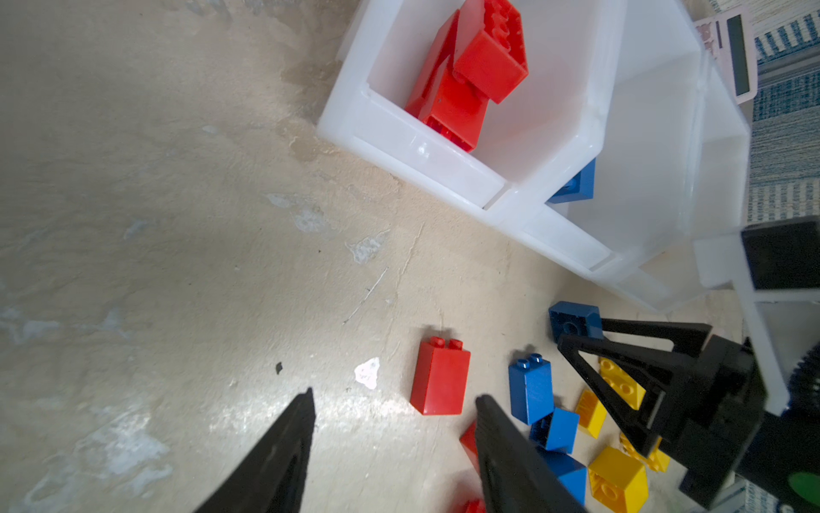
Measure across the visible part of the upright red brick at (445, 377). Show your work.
True size ≈ 3.6 cm
Edges: (415, 373), (466, 381)
Size in the image = √((466 − 415)² + (381 − 373)²) = 52 px
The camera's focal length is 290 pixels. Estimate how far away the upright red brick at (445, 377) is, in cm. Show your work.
Depth = focal length × true size ÷ size in the image = 290 × 3.6 ÷ 52 = 20.1 cm
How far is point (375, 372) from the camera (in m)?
0.178
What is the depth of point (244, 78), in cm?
14.5
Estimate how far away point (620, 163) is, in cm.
23.9
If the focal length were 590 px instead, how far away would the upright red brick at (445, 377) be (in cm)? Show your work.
Depth = focal length × true size ÷ size in the image = 590 × 3.6 ÷ 52 = 40.8 cm
